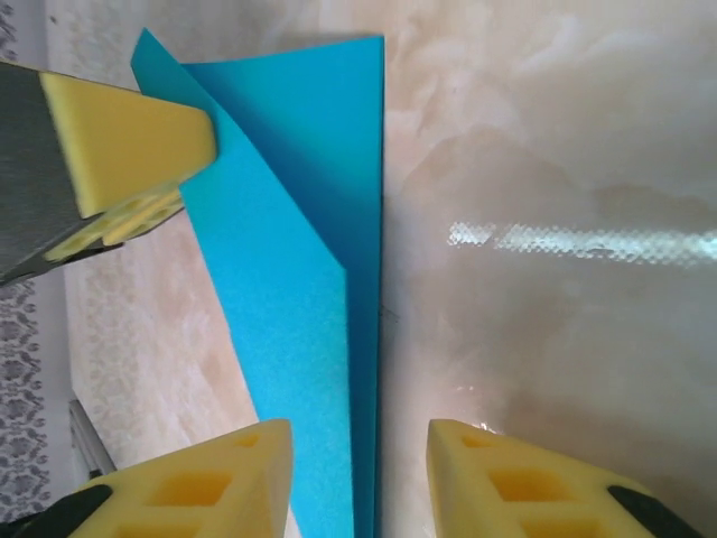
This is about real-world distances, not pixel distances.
line length the spot at pixel x=357, y=404 to the spot at pixel x=484, y=494 = 70 mm
the spot at pixel x=472, y=415 to the spot at pixel x=133, y=339 straight line = 314 mm
farther of the spot at pixel x=91, y=325 and the spot at pixel x=472, y=415 = the spot at pixel x=91, y=325
range to the spot at pixel x=133, y=339 = 341 mm
the spot at pixel x=484, y=494 depth estimate = 61 mm
